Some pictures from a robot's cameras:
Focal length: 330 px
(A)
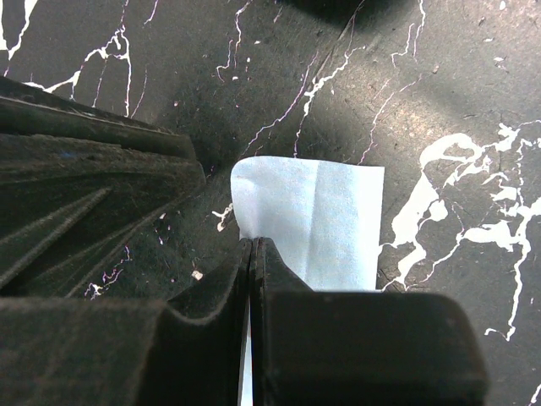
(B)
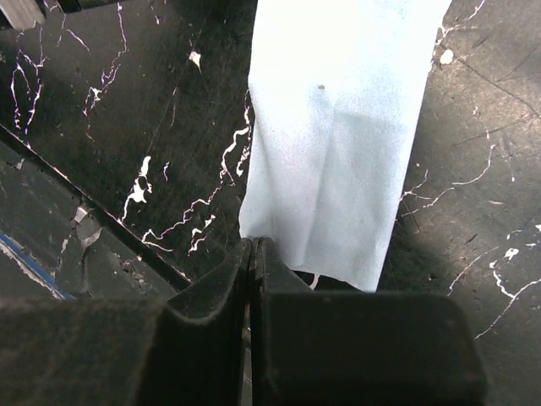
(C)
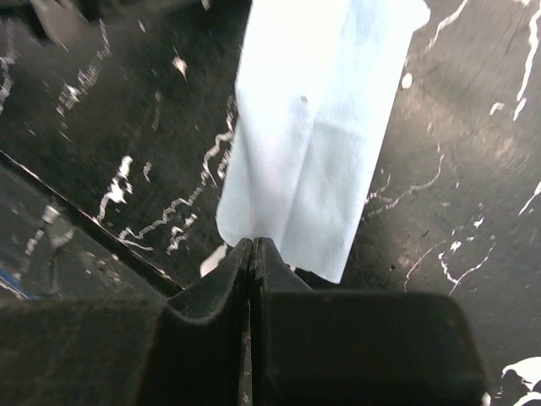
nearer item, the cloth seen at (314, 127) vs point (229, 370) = point (229, 370)
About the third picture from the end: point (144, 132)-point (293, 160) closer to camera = point (144, 132)
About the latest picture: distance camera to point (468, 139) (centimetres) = 13.3
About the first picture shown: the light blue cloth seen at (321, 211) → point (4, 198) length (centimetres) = 10.9
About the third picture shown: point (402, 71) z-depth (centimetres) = 13.2
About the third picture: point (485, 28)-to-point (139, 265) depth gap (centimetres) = 6.3
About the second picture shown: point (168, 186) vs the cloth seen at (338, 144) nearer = cloth seen at (338, 144)
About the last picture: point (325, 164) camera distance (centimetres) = 14.7
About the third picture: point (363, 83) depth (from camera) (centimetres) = 13.6
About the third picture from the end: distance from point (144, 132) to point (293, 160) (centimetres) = 6.2
